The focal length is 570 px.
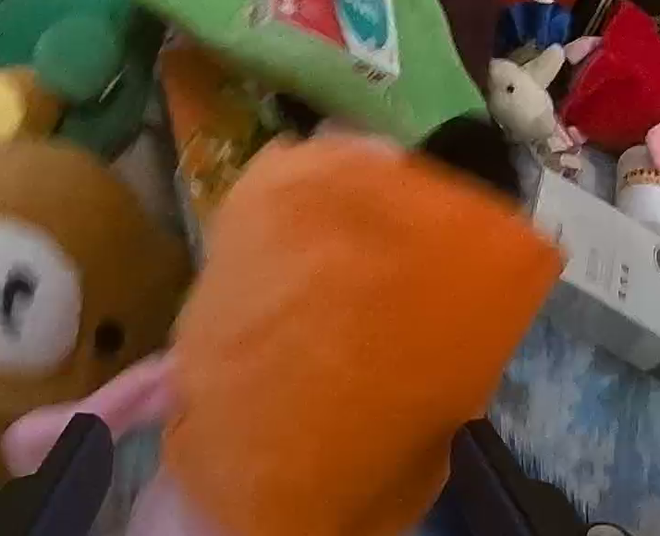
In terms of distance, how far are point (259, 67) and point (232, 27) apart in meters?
0.020

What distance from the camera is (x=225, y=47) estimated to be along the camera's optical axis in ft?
0.686

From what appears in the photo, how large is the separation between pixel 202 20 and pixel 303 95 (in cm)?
5.2

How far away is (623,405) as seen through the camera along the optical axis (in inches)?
10.61

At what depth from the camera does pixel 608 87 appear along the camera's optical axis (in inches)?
13.05

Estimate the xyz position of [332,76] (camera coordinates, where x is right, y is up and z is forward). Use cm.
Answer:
(0.2, 7.9, 22.6)

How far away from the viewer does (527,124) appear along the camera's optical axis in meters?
0.344

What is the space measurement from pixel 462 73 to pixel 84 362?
0.756 ft

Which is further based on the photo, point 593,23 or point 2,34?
point 593,23

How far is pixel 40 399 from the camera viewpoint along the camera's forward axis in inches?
6.35

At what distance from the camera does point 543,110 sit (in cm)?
34.0

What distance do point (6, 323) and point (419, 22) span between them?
24.0 cm

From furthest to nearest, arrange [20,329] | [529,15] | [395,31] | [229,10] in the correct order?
[529,15]
[395,31]
[229,10]
[20,329]

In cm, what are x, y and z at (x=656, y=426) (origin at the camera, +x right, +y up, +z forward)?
(18.1, -8.5, 26.6)

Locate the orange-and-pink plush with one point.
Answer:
(335, 354)

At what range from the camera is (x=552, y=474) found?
24.1 cm

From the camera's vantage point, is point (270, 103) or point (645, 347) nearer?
point (270, 103)

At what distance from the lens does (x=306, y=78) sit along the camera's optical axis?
223 mm
